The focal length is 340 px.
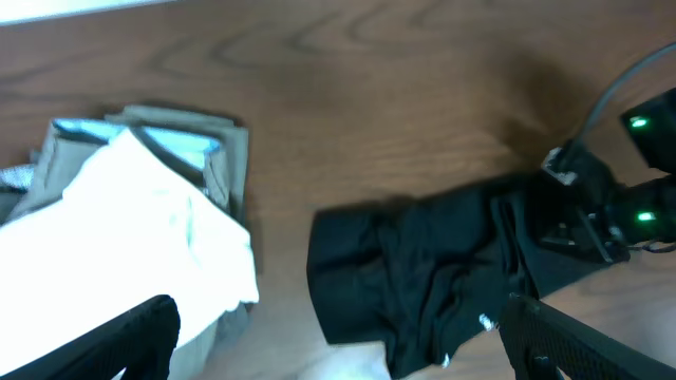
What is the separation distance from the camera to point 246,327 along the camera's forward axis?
429 millimetres

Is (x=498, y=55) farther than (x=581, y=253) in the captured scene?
Yes

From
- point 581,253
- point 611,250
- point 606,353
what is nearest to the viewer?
point 606,353

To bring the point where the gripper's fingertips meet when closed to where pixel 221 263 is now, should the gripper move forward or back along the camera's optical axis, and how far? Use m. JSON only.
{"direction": "forward", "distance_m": 0.252}

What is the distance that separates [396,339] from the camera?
42.9cm

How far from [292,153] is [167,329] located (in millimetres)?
397

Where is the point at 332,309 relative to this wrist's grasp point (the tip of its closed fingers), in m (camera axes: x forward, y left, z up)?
(0.341, 0.010, -0.118)

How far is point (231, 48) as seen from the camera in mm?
495

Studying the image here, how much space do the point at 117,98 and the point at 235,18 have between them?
20.0 cm

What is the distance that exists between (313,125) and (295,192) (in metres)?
0.100

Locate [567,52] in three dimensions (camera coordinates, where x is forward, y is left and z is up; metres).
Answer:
(0.560, -0.374, 0.228)

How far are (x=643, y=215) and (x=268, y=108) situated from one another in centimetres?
44.7

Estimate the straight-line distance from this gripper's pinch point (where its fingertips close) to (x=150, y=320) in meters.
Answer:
0.047

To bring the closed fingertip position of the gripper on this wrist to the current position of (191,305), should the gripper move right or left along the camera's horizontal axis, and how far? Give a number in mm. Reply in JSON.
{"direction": "left", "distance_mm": 146}

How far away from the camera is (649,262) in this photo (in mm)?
507

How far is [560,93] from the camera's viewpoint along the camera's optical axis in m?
0.544

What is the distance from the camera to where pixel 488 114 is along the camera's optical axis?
0.522 meters

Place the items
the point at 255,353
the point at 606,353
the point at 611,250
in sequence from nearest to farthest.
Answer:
the point at 606,353 < the point at 611,250 < the point at 255,353

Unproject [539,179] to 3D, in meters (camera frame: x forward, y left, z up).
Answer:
(0.502, -0.292, 0.015)

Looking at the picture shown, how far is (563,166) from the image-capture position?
382 millimetres

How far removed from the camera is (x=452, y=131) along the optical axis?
51.0 centimetres

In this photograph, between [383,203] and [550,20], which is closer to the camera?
[383,203]

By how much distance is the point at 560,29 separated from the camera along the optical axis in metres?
0.567

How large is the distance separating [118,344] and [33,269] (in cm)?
33.9

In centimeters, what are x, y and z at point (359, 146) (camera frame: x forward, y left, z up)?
(49.0, -2.7, 6.3)

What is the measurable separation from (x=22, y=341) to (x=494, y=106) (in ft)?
2.062

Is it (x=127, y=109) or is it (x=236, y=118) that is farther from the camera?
(x=236, y=118)
